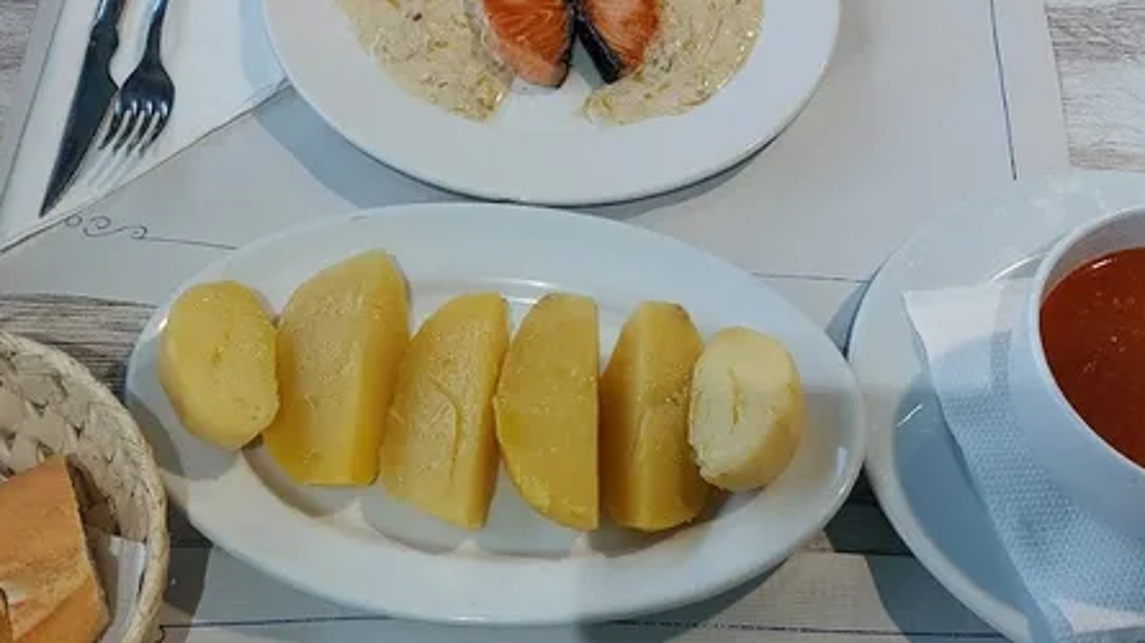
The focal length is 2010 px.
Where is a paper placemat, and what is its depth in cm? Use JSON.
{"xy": [768, 214], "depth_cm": 81.6}
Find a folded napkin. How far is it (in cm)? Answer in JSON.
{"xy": [1117, 564], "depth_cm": 67.4}
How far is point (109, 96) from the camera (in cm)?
84.4
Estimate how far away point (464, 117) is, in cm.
81.9
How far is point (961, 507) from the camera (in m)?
0.700
